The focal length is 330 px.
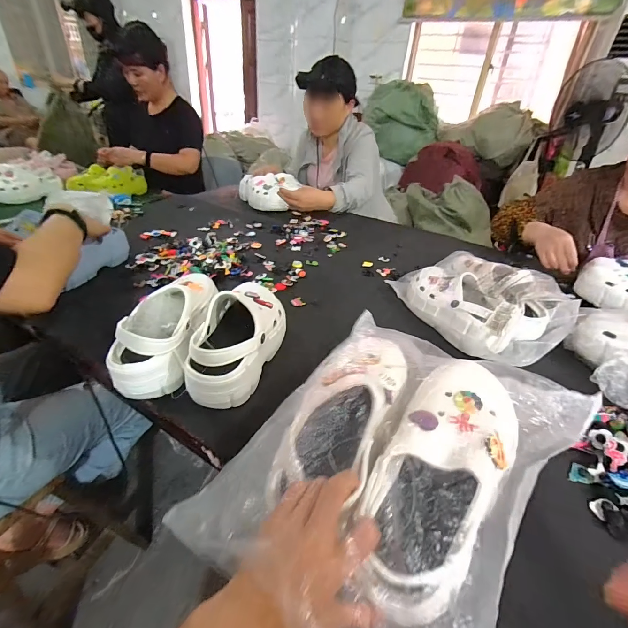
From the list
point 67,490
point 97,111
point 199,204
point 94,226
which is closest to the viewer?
point 94,226

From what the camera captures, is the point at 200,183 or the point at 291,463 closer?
the point at 291,463

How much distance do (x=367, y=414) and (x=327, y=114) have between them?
1.11 metres

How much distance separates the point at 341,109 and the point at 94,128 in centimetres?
197.2

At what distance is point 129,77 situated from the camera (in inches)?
54.56

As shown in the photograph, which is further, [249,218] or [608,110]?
[608,110]

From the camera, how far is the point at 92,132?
2.20m

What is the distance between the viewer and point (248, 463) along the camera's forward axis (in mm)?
349

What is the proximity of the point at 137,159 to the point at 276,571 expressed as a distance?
171.8 cm

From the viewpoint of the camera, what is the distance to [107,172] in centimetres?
139.1

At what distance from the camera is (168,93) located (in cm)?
150.1

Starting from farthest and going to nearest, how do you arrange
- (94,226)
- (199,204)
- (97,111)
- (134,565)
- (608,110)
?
1. (97,111)
2. (608,110)
3. (199,204)
4. (134,565)
5. (94,226)

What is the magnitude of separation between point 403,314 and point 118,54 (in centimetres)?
158.6

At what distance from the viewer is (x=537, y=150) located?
218.7 centimetres

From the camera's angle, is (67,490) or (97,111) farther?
(97,111)

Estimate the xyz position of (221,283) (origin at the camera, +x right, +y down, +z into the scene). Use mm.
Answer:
(-201, -67, 723)

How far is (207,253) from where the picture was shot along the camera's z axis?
32.62 inches

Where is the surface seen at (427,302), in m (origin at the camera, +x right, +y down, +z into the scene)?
(0.221, -0.022, 0.650)

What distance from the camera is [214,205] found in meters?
1.18

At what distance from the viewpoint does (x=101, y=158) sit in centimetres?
140.0

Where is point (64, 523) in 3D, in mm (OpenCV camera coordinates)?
(-573, 481, 765)

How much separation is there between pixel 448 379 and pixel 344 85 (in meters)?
1.11

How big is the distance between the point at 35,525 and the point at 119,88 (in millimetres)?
1661
